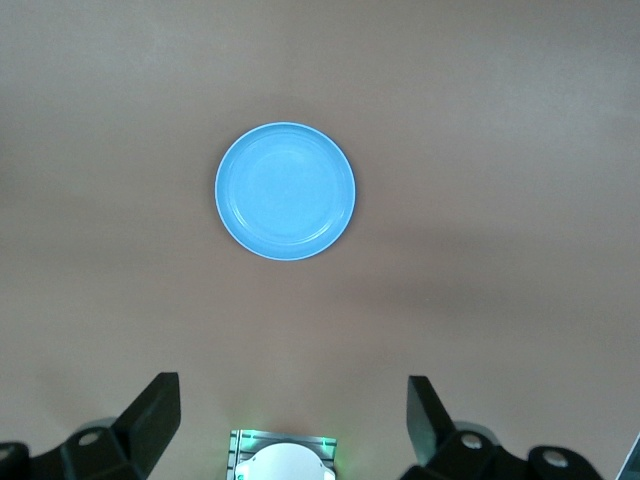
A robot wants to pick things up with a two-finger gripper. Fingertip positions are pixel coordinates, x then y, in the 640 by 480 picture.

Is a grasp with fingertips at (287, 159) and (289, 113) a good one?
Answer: Yes

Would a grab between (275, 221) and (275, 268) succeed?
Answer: Yes

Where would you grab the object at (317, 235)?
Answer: [[213, 207], [269, 198]]

